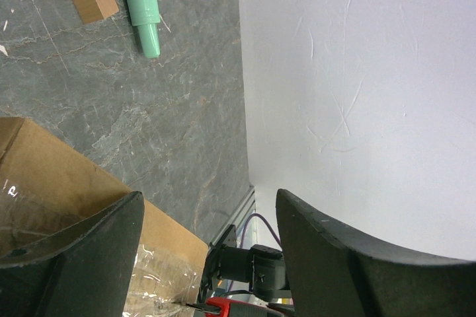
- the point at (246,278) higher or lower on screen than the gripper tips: Lower.
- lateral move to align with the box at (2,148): Left 66 millimetres.
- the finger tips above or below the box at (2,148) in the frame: Below.
